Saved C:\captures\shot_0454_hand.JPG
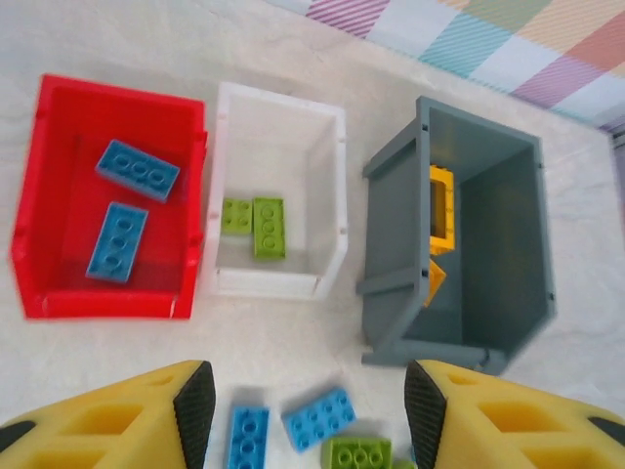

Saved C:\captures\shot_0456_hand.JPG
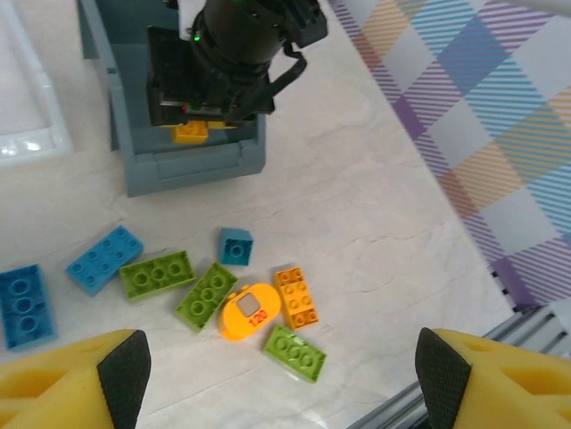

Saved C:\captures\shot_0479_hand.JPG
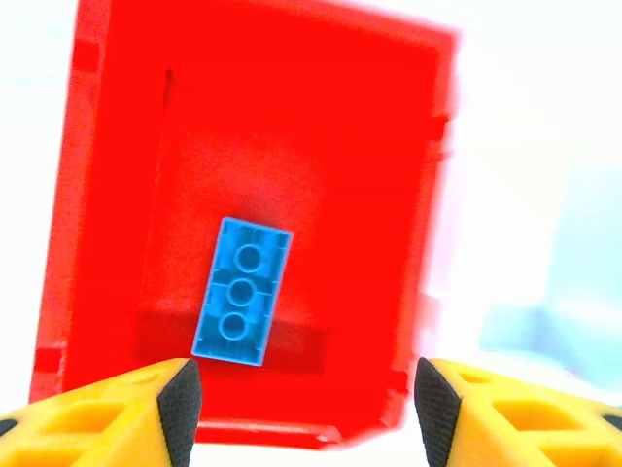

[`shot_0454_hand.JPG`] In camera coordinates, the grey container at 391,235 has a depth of 37.7cm.
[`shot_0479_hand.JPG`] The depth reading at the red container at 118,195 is 13.7cm.
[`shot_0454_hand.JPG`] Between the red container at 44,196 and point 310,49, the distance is 34.5cm.
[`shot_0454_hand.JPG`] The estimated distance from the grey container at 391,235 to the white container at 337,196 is 7.2cm.
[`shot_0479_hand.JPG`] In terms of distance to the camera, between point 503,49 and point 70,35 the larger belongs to point 503,49.
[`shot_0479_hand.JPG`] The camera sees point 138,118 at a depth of 14.6cm.
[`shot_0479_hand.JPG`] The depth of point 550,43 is 22.0cm.
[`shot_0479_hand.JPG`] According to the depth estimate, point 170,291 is 18.8cm from the camera.
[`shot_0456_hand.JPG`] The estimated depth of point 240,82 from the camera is 25.2cm.
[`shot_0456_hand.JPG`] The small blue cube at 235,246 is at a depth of 37.2cm.
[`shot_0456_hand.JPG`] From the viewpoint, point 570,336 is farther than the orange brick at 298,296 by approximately 15.7cm.
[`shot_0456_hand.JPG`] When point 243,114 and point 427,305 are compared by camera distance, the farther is point 427,305.
